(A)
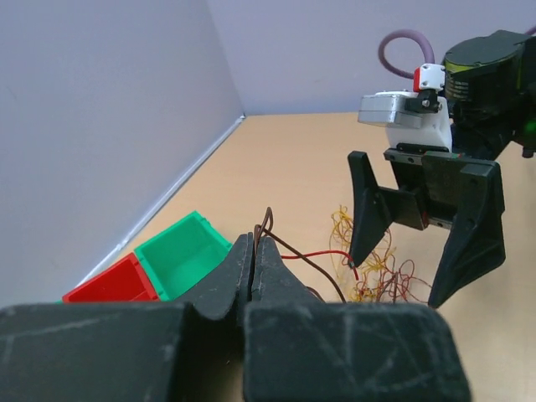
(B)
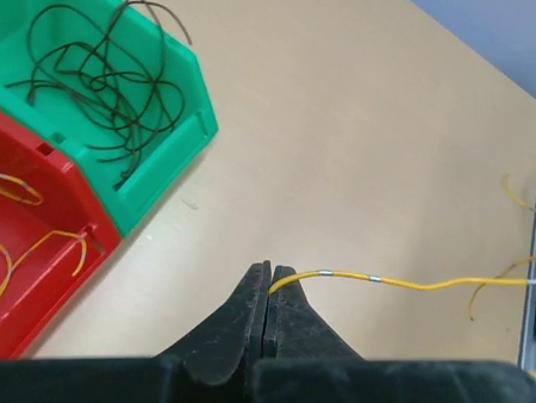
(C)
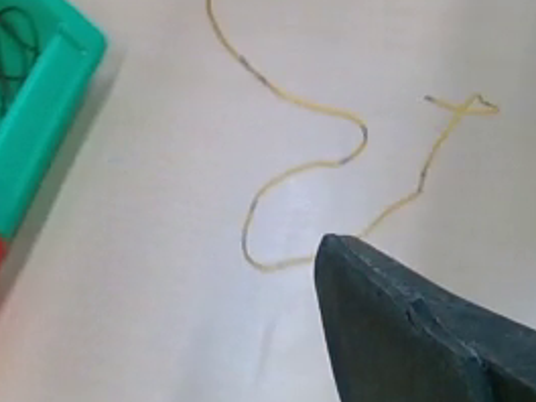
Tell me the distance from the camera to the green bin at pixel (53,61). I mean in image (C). 38.0 centimeters
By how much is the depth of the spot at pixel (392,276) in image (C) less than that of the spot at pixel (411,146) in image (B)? 37.9 centimeters
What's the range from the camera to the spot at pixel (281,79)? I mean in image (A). 89.8 centimeters
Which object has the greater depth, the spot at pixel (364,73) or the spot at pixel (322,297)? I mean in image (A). the spot at pixel (364,73)
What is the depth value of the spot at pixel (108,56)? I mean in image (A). 62.3 centimeters
